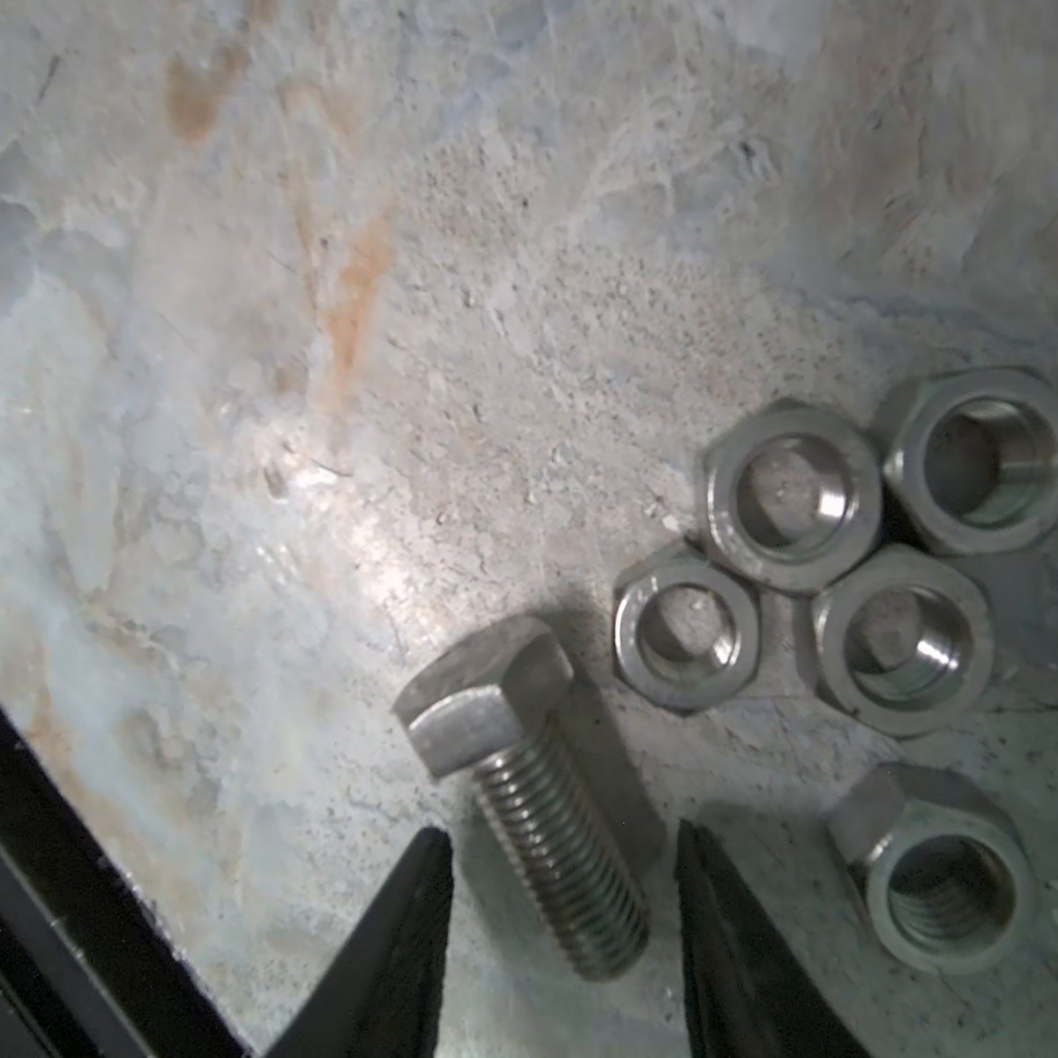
Q1. Suppose a robot must pull the silver nut at <926, 843>, not push it, so it ends up further off-centre in the image. Which side of the silver nut at <926, 843> should the gripper hold, right or left?
1: left
2: right
A1. 2: right

Q2. From the camera's view, which side of the silver screw at <473, 707> should I push, right or left, to slide it toward the silver nut at <926, 843>?
1: left
2: right
A2. 1: left

